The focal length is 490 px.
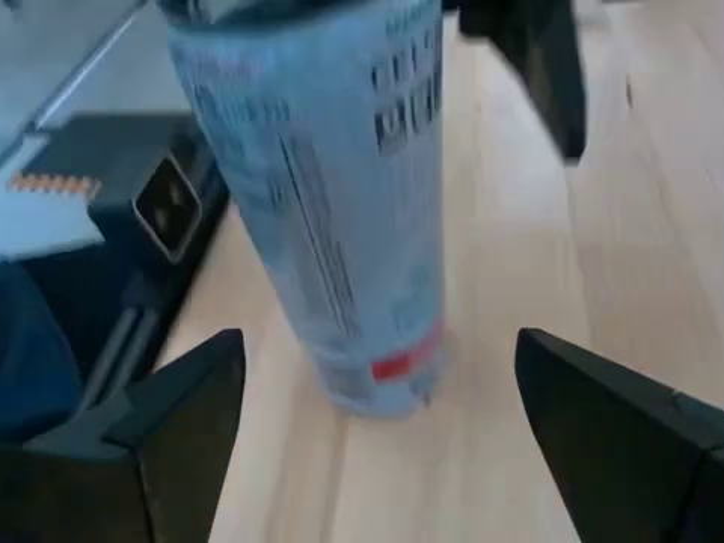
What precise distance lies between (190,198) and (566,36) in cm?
18.3

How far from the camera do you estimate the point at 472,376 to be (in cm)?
19.9

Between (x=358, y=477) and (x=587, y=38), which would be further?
(x=587, y=38)

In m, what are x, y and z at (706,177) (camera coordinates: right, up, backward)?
(0.170, 0.047, -0.250)

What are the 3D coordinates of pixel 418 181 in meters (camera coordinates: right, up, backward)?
(0.012, 0.020, -0.110)

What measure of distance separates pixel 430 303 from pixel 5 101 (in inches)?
94.28

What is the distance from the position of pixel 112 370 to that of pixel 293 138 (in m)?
0.18

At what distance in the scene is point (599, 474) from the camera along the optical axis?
81mm

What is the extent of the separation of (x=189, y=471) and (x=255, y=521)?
0.390 feet

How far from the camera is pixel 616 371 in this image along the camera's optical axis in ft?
0.28

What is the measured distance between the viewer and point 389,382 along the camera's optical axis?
168 mm

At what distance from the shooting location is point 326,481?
180mm

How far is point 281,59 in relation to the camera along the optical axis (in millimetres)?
81

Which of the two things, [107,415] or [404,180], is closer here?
[107,415]

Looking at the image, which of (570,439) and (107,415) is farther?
(570,439)

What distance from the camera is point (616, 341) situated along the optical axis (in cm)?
20.1

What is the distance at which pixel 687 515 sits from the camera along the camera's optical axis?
65 millimetres

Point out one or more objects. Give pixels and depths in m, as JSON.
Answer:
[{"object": "can", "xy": [322, 196], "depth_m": 0.103}]
